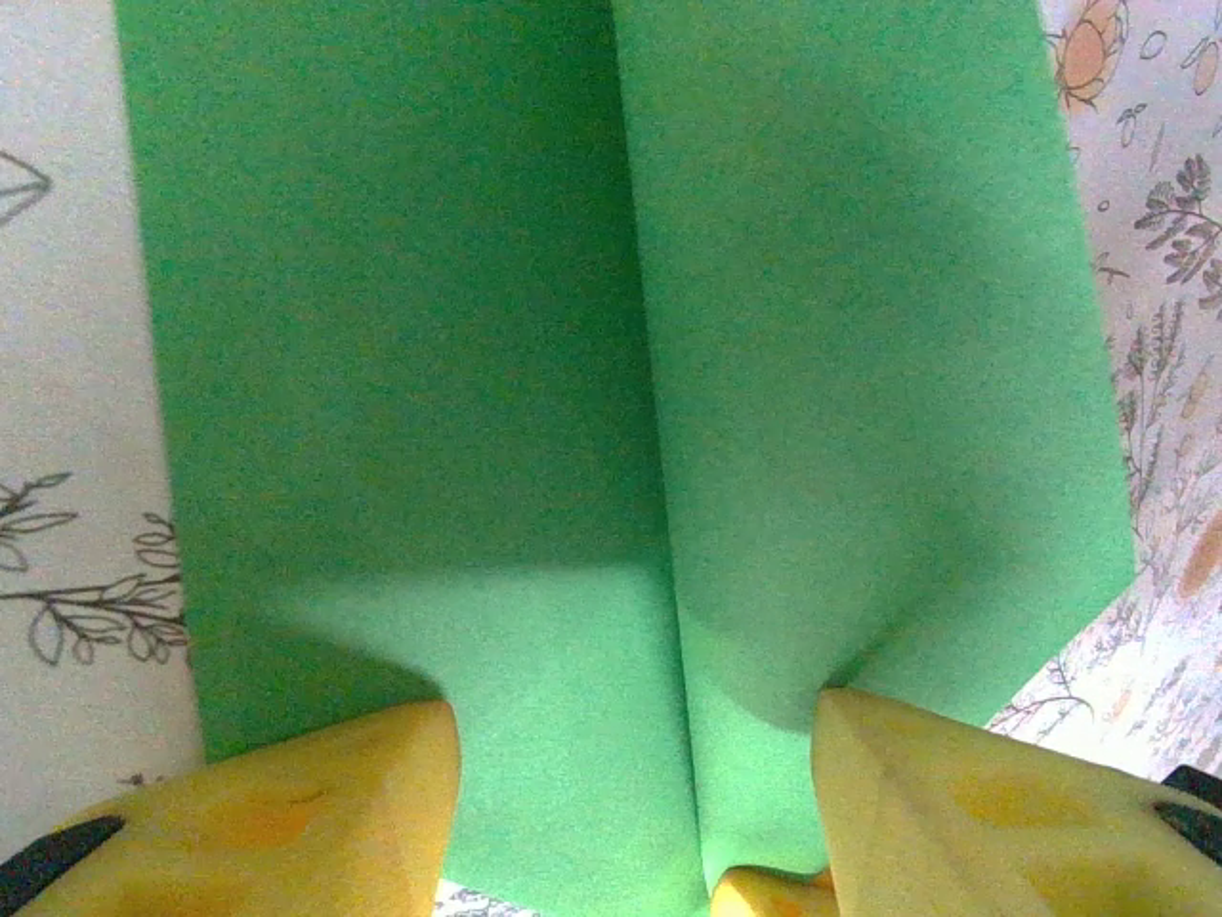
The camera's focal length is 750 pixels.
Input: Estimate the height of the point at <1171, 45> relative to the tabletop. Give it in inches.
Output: It's 0.0 inches up.
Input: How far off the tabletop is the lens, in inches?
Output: The camera is at 2.8 inches.
